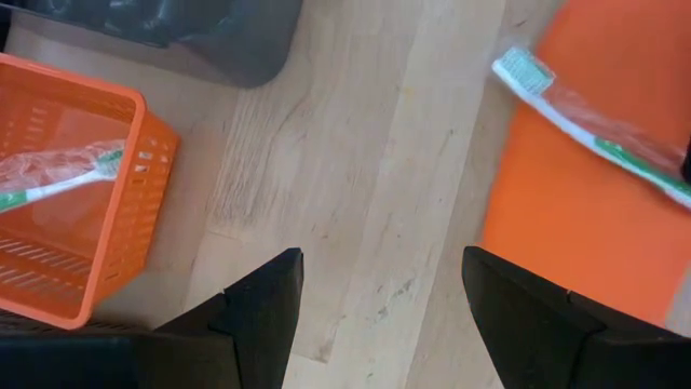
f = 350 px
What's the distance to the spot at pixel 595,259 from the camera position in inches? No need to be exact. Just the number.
8
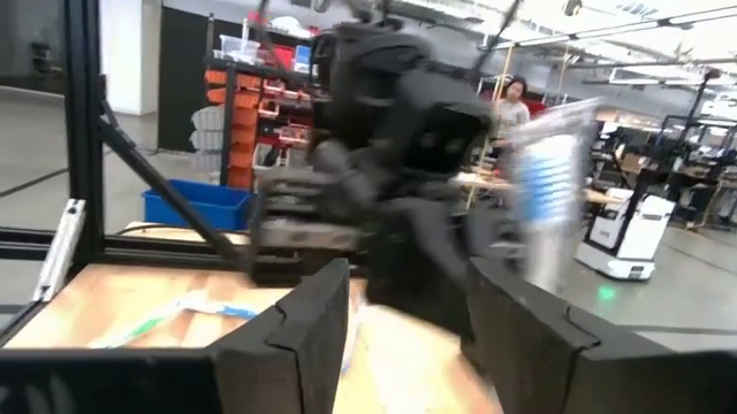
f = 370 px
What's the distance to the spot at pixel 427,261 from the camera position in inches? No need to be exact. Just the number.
6
